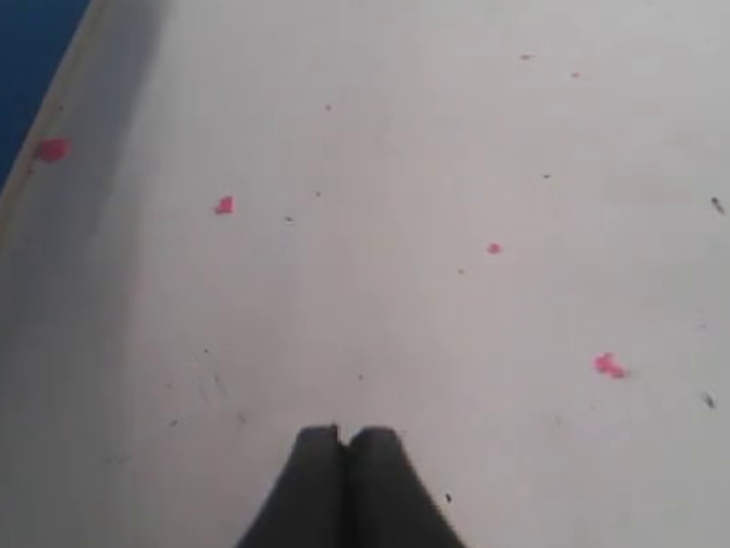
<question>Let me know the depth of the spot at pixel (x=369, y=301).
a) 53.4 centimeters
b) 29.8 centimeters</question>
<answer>b</answer>
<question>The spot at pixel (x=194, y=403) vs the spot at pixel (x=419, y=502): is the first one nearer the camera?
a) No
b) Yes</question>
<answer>a</answer>
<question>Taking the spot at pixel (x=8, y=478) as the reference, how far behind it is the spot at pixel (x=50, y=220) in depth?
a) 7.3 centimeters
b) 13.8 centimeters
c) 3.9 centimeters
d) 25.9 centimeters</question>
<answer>a</answer>
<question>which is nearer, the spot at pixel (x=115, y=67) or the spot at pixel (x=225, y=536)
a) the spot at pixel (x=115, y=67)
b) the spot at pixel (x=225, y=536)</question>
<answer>b</answer>
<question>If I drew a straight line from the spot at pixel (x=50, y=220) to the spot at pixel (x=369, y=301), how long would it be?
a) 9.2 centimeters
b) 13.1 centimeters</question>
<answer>b</answer>
